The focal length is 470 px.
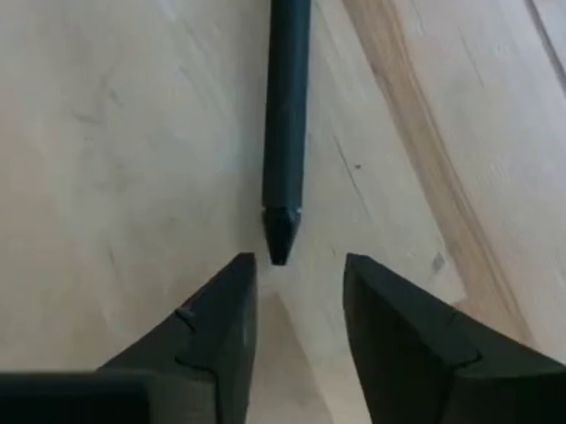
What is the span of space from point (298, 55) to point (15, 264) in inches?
3.37

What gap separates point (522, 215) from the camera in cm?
11.7

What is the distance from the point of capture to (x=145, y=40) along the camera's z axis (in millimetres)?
113

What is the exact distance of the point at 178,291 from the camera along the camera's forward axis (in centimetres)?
11.3

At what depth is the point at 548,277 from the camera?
0.117 meters

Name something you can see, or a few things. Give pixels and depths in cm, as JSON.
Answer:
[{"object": "thin black pen", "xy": [285, 72], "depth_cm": 10.9}]

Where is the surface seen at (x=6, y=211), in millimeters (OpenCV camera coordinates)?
(-68, 0, 111)

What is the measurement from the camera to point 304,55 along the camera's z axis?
11.1 centimetres

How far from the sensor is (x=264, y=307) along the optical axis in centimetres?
11.4

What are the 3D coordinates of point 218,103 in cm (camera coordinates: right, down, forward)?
(-1.6, -2.7, 11.4)

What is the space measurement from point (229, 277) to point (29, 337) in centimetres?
5.8

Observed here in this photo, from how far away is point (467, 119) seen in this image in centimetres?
11.7

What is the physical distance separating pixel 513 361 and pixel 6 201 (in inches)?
4.40

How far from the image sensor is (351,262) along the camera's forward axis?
0.333 ft

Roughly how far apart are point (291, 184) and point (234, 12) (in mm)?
46
